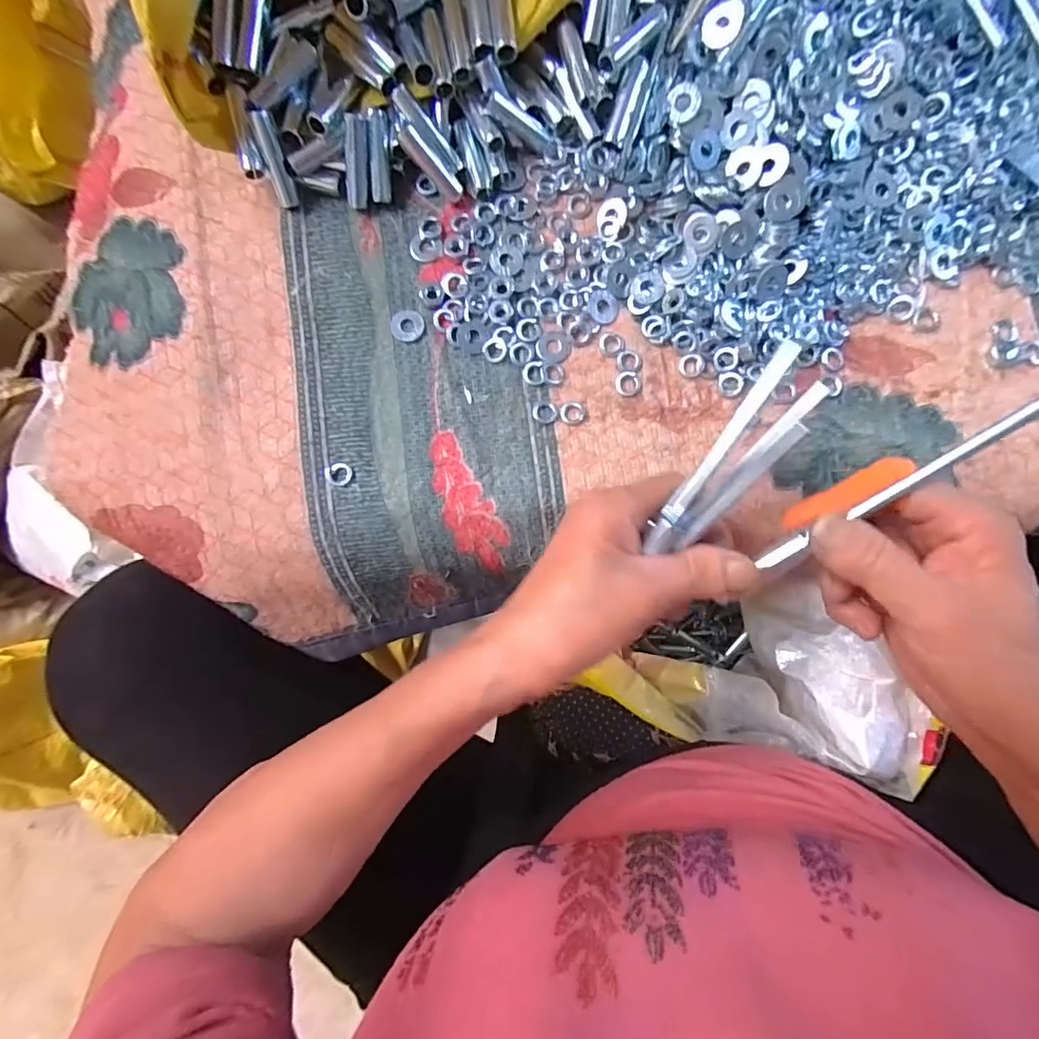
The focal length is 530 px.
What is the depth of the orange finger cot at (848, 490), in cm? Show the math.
Edges: (782, 529), (913, 461)
True size ~ 6.7 cm
Size in pixels = sqrt((913 - 782)**2 + (529 - 461)**2) = 148 px
Depth = focal length * true size / size in pixels = 530 * 6.7 / 148 = 24.0 cm
